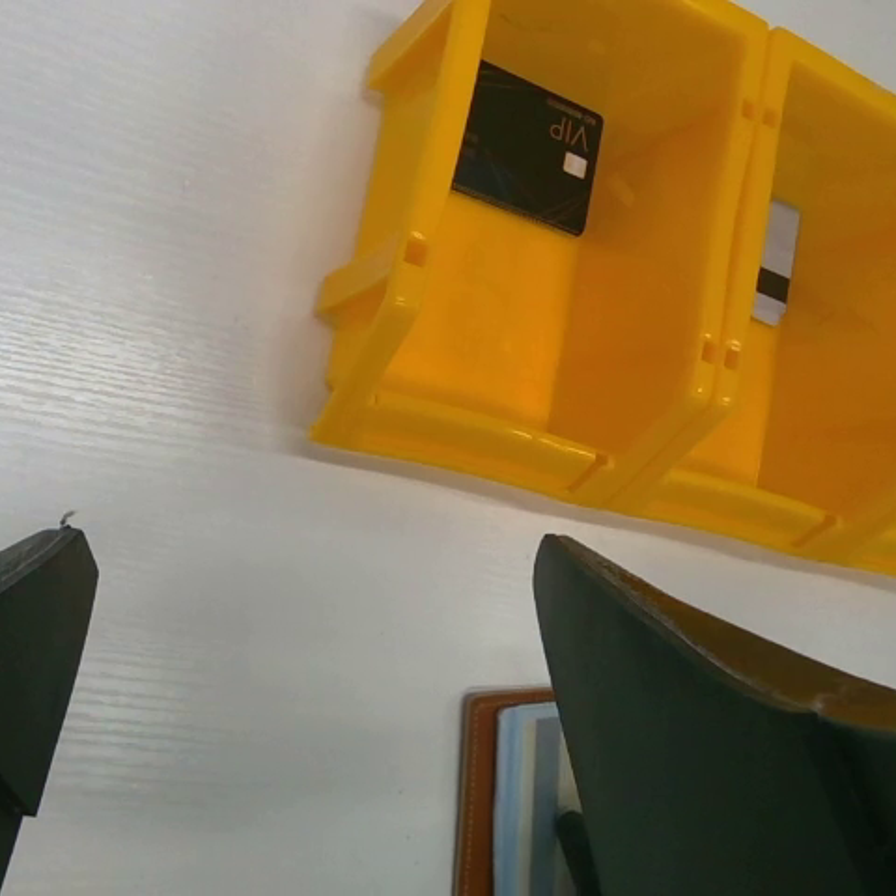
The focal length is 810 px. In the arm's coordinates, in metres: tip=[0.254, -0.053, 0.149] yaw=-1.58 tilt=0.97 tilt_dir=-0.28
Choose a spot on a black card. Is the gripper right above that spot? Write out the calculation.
Black card: pixel (531, 139)
Spot straight below the gripper: (181, 517)
Error right in the image ≈ 0.138 m
Error up in the image ≈ 0.151 m
Image right, in the arm's axes = (cos(yaw), sin(yaw)) = (cos(-1.58), sin(-1.58)) = (-0.009, -1.000)
Image up, in the arm's axes = (-sin(yaw), cos(yaw)) = (1.000, -0.009)
Move = error right × image right + error up × image up = 0.138 × (-0.009, -1.000) + 0.151 × (1.000, -0.009) = (0.150, -0.139) m
Target = tip + move = (0.254, -0.053) + (0.150, -0.139) = (0.404, -0.192) m
Length of the move = √(0.150² + (-0.139)²) = 0.205 m
Lined up (within 0.02 m)? 0.205 ≥ 0.02, so no
